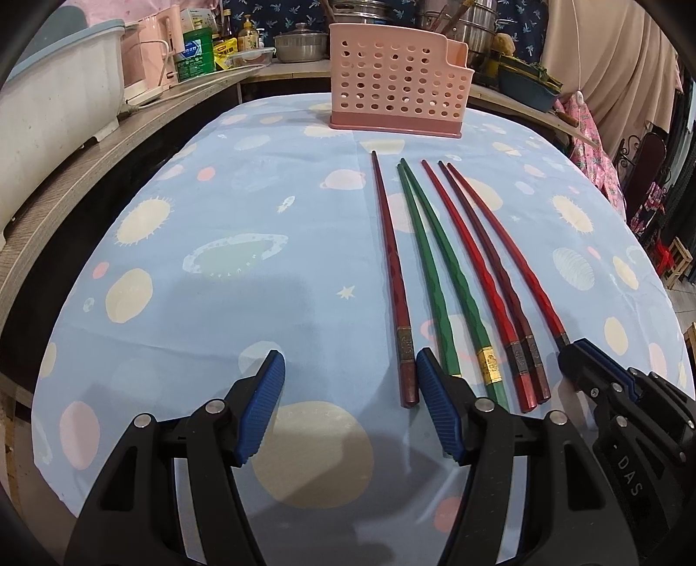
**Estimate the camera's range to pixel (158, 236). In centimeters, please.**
18.0 cm.

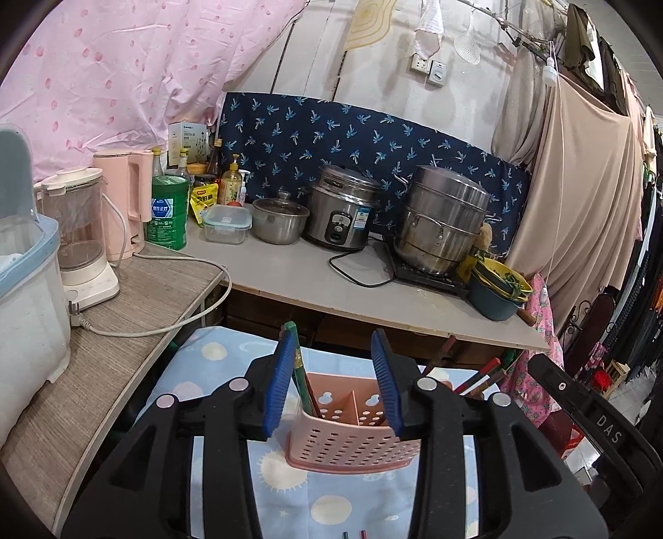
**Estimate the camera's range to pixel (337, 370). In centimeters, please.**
45.1 cm.

